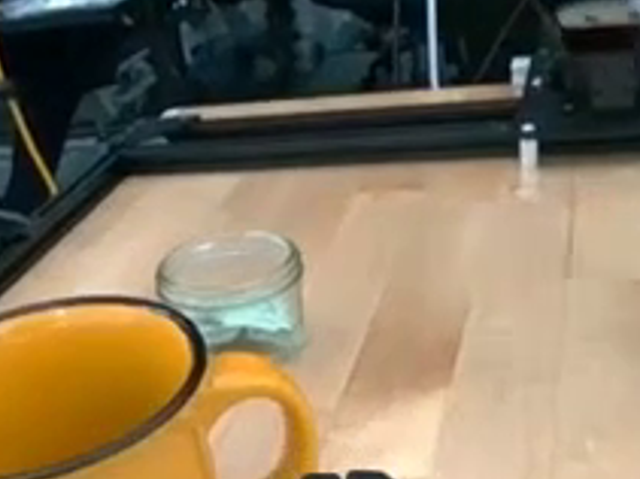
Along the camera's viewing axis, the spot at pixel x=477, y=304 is 52.1 cm out.
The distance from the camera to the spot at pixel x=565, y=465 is 38.8 cm.
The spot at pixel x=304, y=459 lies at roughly 34.4 cm from the camera.
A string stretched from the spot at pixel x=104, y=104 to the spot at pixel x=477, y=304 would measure 261.8 cm.
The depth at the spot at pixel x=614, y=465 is 38.5 cm.
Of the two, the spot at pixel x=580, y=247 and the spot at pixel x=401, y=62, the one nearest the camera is the spot at pixel x=580, y=247.
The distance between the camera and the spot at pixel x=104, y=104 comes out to 299.4 cm.
